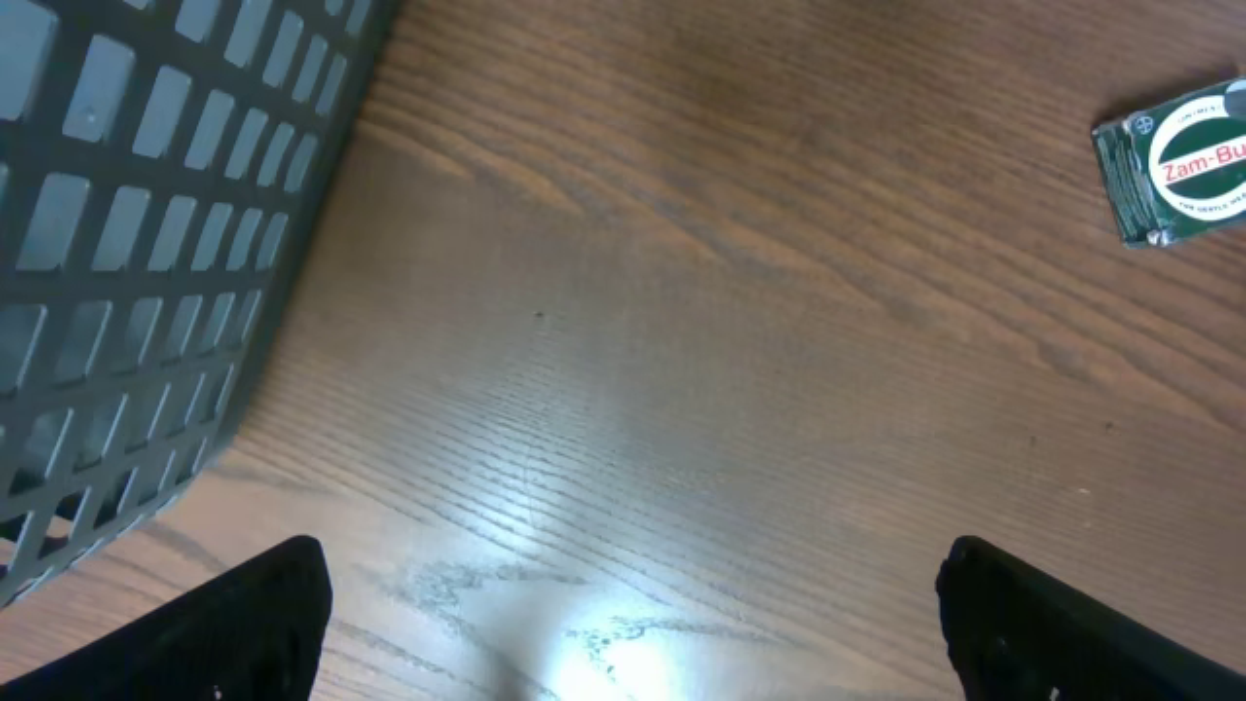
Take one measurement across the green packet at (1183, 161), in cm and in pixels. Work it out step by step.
Physical size ≈ 6.1 cm
Opposite edges: (1165, 103), (1206, 231)
Size in the image = √((1206 − 1165)² + (231 − 103)²) = 134 px
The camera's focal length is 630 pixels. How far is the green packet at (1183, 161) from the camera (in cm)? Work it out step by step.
Distance = focal length × physical size / size in the image = 630 × 6.1 / 134 = 28.7 cm
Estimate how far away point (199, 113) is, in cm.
19.3
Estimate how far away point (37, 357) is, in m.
0.169
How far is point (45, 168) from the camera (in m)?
0.147
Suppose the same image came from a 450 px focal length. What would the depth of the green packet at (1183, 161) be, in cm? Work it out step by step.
Distance = focal length × physical size / size in the image = 450 × 6.1 / 134 = 20.5 cm
